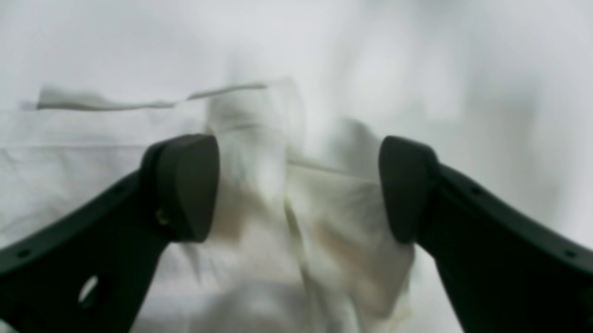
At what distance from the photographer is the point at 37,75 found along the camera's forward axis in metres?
0.152

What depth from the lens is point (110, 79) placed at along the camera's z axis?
0.503 ft

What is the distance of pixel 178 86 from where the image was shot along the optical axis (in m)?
0.153

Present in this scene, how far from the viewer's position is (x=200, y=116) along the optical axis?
0.145m

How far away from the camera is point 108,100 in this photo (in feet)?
0.502
